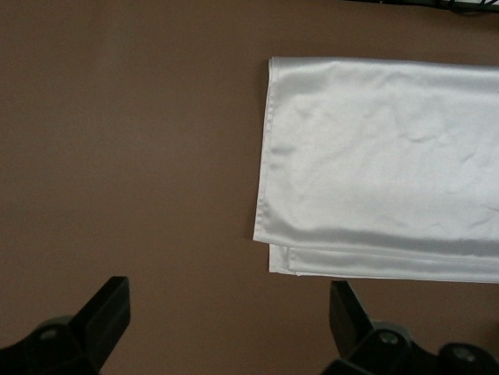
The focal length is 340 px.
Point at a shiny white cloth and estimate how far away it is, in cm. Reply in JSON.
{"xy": [396, 162], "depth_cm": 56.7}
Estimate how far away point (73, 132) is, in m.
0.581
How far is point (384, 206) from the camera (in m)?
0.565
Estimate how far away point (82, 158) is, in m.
0.580
